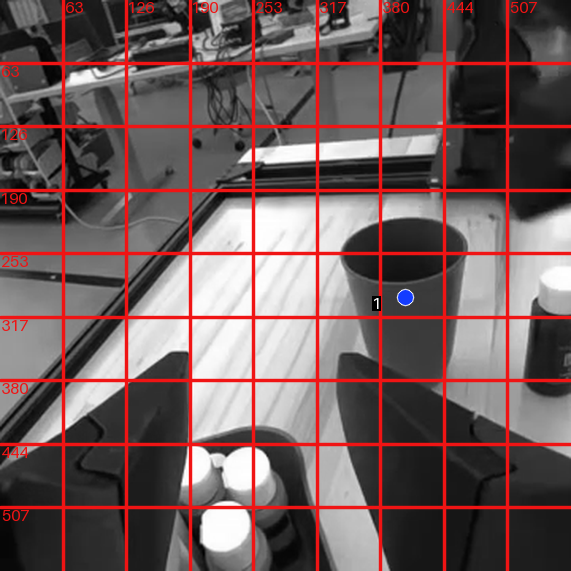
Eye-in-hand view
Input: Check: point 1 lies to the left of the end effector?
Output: No.
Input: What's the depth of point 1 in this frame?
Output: Around 0.350 m.
